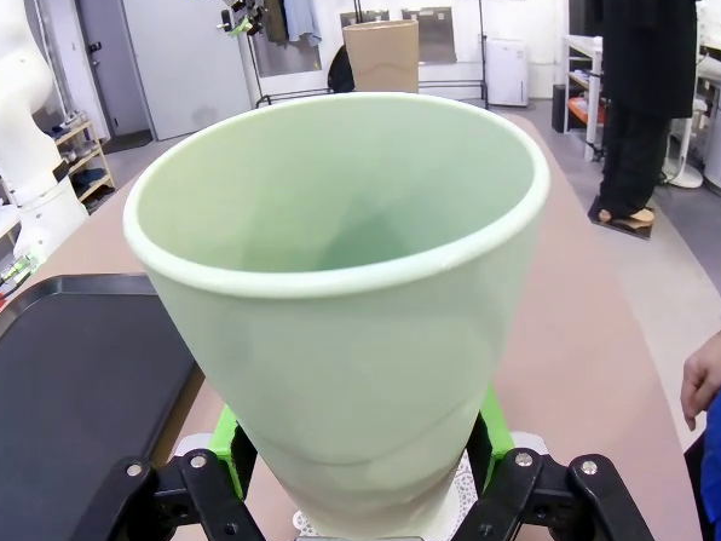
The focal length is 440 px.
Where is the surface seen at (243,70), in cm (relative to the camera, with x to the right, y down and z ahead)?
(-104.2, -179.7, 358.2)

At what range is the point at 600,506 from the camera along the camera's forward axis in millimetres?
75

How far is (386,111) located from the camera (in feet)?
0.360

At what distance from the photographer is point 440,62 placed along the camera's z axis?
3.408 m

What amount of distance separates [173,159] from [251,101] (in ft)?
13.430

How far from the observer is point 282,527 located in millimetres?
180

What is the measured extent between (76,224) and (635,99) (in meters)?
1.896

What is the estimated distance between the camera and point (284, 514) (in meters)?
0.185

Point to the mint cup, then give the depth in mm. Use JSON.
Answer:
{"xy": [341, 301], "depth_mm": 54}

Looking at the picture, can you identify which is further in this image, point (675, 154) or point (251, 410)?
point (675, 154)

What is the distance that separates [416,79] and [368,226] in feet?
1.331

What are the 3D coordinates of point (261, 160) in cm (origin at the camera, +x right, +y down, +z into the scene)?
(-2.6, -2.9, 11.1)

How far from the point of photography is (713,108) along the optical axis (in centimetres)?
196.8

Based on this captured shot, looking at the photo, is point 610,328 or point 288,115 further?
point 610,328

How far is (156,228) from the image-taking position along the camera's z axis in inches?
3.19

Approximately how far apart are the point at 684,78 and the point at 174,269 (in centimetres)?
194.1

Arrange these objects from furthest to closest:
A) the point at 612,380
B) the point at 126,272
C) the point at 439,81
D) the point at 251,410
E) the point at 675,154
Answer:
1. the point at 439,81
2. the point at 675,154
3. the point at 126,272
4. the point at 612,380
5. the point at 251,410

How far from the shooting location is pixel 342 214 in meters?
0.125
